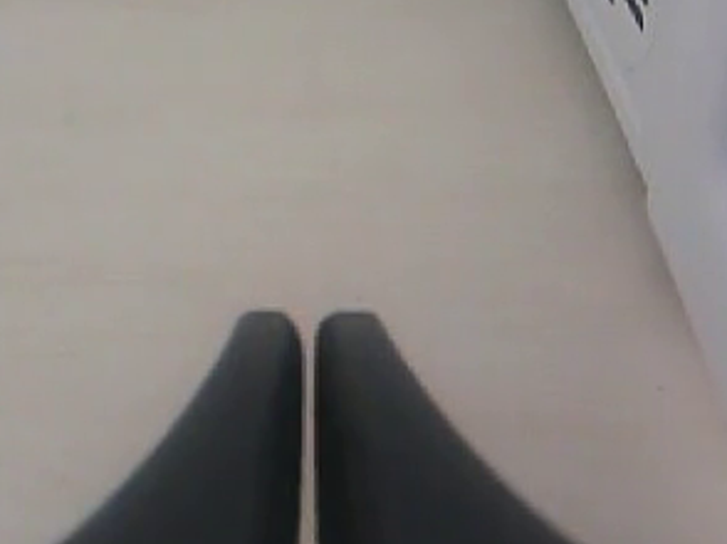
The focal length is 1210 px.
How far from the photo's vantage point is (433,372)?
0.401m

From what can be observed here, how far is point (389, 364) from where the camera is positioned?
0.101m

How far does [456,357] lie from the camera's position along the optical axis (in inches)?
15.99

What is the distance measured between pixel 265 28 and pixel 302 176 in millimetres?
128

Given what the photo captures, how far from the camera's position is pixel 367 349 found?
10.5 centimetres

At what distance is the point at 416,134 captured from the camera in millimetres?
509

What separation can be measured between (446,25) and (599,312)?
0.213 meters

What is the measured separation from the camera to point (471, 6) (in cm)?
60.2

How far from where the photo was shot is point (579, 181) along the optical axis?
1.586 feet

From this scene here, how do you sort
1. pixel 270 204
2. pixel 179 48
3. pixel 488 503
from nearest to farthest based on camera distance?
pixel 488 503
pixel 270 204
pixel 179 48

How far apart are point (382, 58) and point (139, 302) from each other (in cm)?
19.6

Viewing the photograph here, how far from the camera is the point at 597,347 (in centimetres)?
41.1

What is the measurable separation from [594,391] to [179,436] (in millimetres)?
318

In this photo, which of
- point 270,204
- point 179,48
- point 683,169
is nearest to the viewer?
point 683,169

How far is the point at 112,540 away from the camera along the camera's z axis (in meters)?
0.076

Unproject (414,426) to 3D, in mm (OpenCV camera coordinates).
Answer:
(4, 11, 91)

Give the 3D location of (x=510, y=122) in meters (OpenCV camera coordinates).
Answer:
(0.063, -0.064, 0.519)

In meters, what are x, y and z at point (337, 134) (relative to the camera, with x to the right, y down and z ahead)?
(-0.011, -0.058, 0.508)

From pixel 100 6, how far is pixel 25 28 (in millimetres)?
40

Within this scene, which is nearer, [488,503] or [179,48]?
[488,503]

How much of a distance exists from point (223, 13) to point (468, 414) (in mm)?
286

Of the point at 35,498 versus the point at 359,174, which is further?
the point at 359,174

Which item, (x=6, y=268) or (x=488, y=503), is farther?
(x=6, y=268)
